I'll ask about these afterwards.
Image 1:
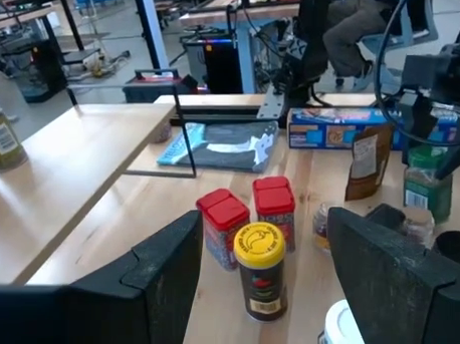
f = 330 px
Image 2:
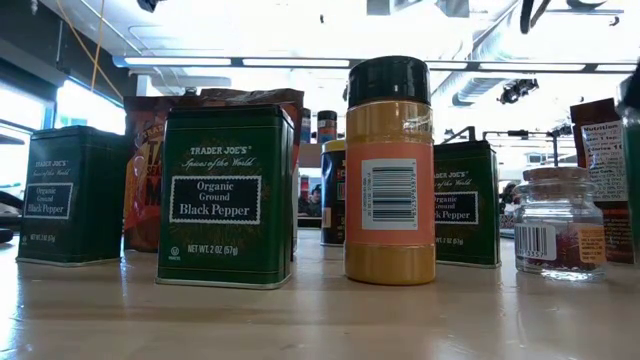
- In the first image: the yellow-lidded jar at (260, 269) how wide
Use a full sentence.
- The yellow-lidded jar at (260, 269) measures 4.1 cm across.
